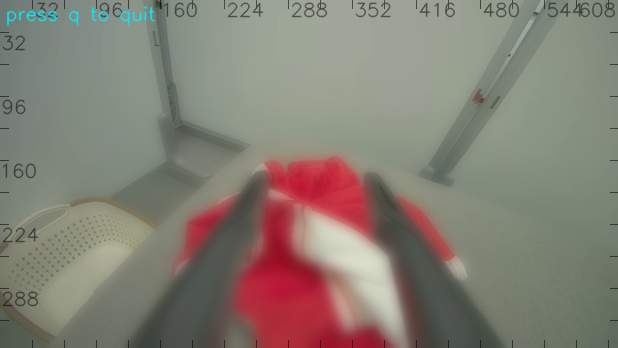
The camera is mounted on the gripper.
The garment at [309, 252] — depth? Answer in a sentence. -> The garment at [309, 252] sits about 207 mm away.
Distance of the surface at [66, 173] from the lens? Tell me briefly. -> Depth: 496 mm.
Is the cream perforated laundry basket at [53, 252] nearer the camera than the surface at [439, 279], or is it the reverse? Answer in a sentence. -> That would be the surface at [439, 279].
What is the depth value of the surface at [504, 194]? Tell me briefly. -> Somewhere near 718 mm.
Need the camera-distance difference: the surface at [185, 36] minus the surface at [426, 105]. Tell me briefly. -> About 122 mm further away.
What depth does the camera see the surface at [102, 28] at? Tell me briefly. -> Approximately 462 mm.
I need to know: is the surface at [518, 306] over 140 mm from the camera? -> yes
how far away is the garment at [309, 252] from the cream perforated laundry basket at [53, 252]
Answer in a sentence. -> It's about 653 mm.
